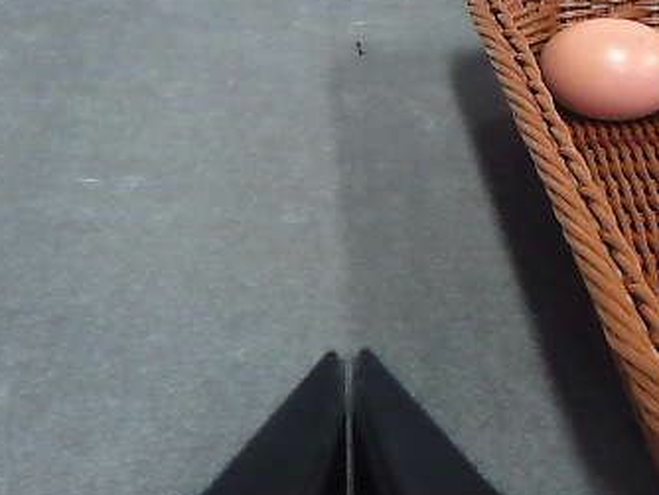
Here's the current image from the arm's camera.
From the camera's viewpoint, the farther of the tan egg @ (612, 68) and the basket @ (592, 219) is the tan egg.
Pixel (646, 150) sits 37.1 cm from the camera.
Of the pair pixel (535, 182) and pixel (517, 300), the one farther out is pixel (535, 182).
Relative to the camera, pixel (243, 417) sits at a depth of 27.6 cm.
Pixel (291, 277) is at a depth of 32.7 cm.
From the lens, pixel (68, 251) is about 33.6 cm away.
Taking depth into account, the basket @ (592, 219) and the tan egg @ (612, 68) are 14.1 cm apart.
